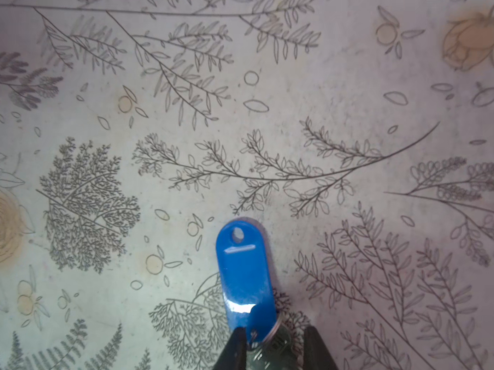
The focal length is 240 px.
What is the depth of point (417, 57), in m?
0.091
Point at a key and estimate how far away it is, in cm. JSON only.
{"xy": [245, 271], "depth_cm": 10.2}
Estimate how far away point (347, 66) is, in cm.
9.5
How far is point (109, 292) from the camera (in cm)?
11.8
